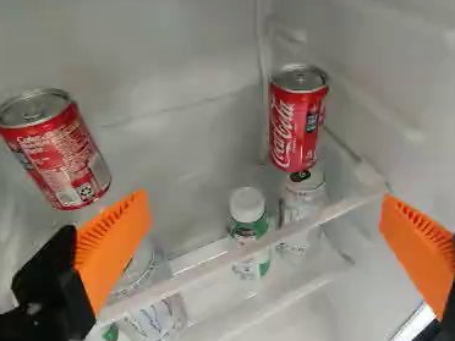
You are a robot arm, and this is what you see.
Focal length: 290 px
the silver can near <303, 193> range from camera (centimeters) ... 32.5
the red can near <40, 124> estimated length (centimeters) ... 11.0
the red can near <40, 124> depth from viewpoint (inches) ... 8.7
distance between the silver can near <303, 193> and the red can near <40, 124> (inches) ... 9.8
